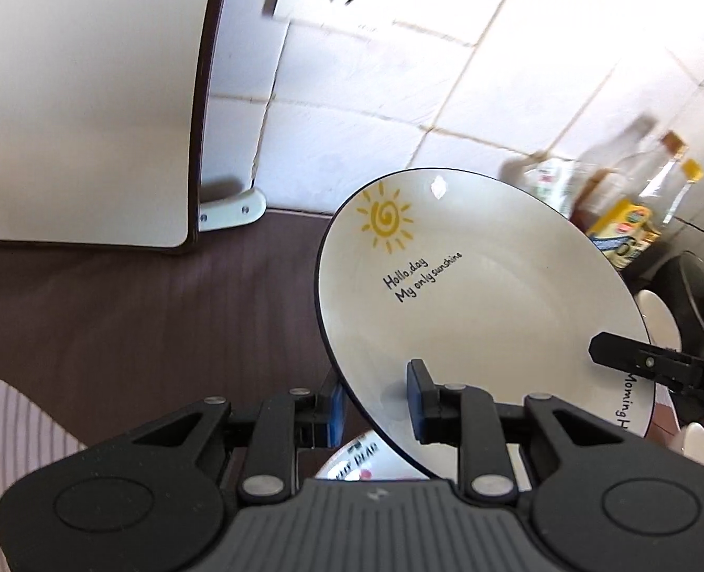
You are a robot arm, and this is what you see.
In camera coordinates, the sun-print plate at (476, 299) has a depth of 19.3 cm.
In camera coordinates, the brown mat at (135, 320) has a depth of 29.5 cm.
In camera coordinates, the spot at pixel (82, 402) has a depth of 24.4 cm.
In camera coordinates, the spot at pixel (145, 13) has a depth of 17.6 cm.
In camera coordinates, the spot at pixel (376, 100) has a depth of 31.4 cm.
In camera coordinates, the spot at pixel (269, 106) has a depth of 30.4 cm.
